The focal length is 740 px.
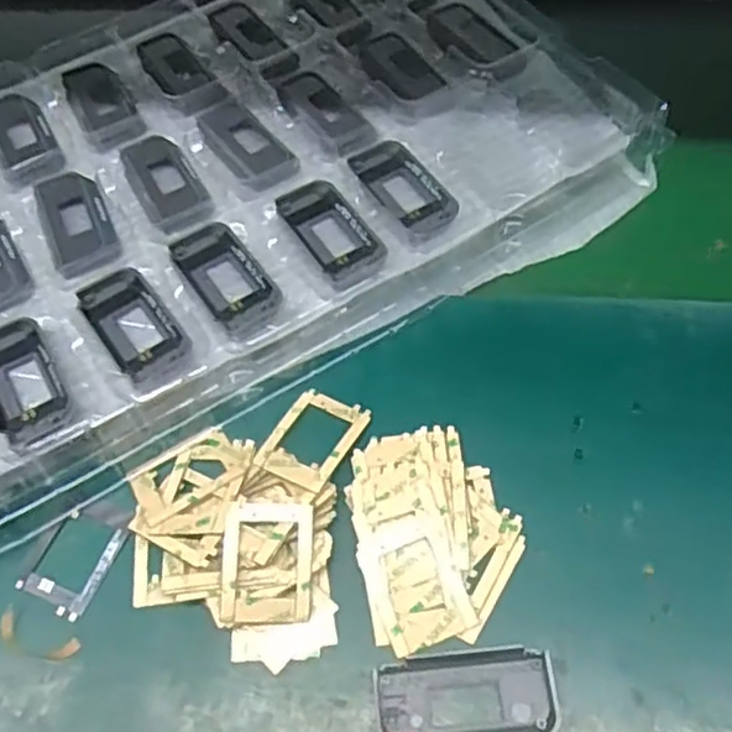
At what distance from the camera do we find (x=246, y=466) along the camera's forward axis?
0.371 metres

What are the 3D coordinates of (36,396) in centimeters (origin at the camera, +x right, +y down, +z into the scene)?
(-16.8, 1.5, 37.9)

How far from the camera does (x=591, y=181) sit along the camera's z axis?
456 mm

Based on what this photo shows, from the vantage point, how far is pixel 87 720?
0.325 metres

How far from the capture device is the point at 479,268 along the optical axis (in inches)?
17.08

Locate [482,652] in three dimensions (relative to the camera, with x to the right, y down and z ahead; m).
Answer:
(0.052, 0.126, 0.329)

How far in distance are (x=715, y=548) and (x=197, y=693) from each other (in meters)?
0.246

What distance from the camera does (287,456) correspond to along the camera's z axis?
37.4cm

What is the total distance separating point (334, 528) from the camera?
35.8 cm

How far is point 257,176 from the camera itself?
451 millimetres

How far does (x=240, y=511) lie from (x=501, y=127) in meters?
0.290

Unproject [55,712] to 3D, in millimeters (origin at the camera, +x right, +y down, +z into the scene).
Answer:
(-137, 153, 328)

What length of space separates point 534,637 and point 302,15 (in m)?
0.433

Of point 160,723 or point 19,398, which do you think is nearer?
point 160,723

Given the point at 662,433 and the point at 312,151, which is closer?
the point at 662,433

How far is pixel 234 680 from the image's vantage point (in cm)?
33.1

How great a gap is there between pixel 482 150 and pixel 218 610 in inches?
12.10

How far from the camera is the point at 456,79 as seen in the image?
488mm

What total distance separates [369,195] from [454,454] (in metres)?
0.165

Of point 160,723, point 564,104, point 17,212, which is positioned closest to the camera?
point 160,723

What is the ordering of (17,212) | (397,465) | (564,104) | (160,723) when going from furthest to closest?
(564,104)
(17,212)
(397,465)
(160,723)

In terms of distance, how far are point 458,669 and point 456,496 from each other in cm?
7.8

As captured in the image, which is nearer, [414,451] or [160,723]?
[160,723]
